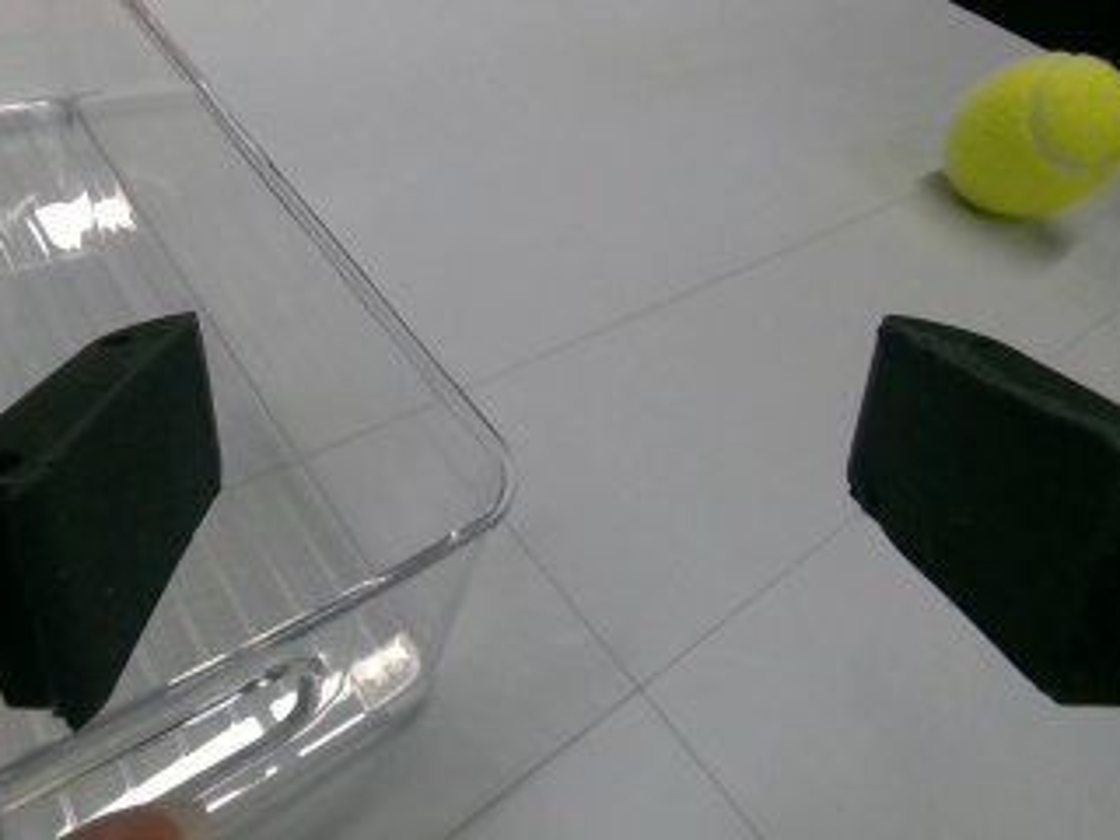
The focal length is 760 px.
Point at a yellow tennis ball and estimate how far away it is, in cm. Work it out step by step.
Position in the image: (1041, 131)
Edge pixels: (1041, 54), (1041, 211)
Span in pixels = 211 - 54 = 157 px
Physical span ≈ 6.5 cm
Distance from the camera = focal length · physical span / span in pixels = 760 · 6.5 / 157 = 31.5 cm
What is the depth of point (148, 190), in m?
0.249
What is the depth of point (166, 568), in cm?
8.8
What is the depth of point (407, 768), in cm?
15.0
